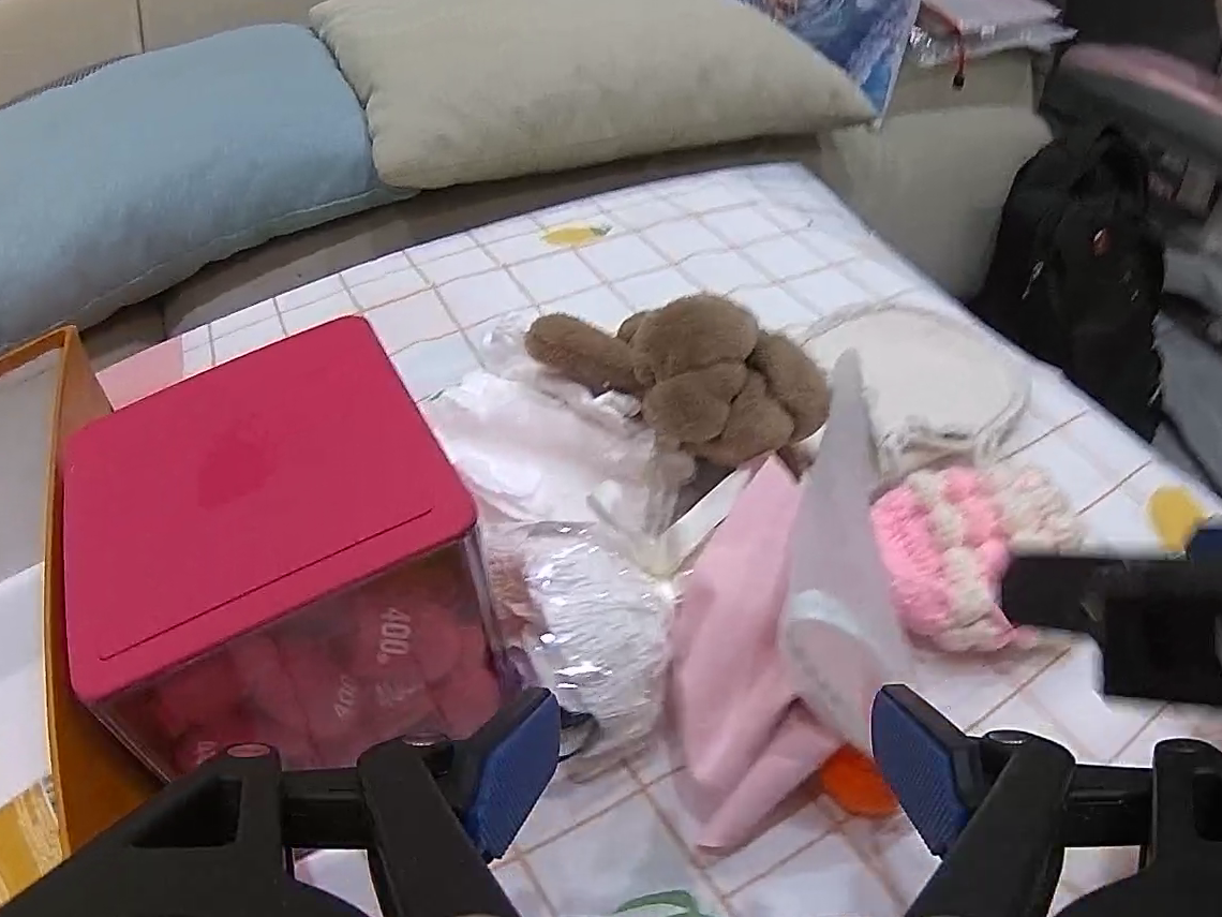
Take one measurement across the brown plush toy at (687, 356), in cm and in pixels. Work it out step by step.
Real size ≈ 5.3 cm
Opposite edges: (647, 423), (722, 298)
Apparent size = √((722 - 647)² + (423 - 298)²) = 146 px
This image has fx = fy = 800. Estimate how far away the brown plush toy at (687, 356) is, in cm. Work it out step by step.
Distance from the camera = focal length × real size / apparent size = 800 × 5.3 / 146 = 29.0 cm
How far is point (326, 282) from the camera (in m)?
0.478
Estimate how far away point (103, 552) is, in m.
0.172
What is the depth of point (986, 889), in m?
0.065
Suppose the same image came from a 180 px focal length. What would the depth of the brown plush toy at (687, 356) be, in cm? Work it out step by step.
Distance from the camera = focal length × real size / apparent size = 180 × 5.3 / 146 = 6.5 cm
